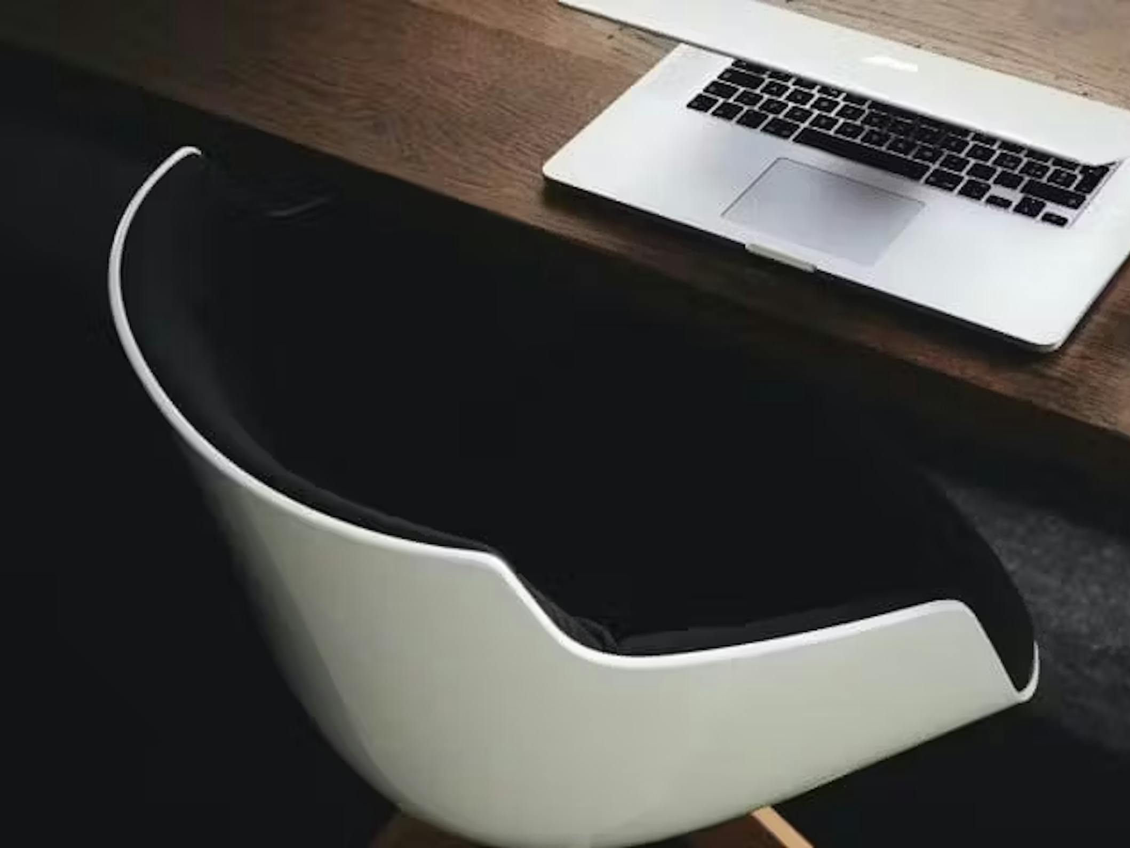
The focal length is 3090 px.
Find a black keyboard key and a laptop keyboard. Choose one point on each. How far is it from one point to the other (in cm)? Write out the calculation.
Black keyboard key: pixel (861, 154), depth: about 206.0 cm
Laptop keyboard: pixel (903, 143), depth: about 207.2 cm
Offset in the image plane: about 2.9 cm
Depth offset = 207.2 - 206.0 = 1.2 cm
Straight-line distance = sqrt(offset in the image plane^2 + depth offset^2) = sqrt(2.9^2 + 1.2^2) = 3.1 cm
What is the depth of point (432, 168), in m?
2.085
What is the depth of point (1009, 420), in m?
1.928
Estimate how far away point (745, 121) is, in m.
2.095
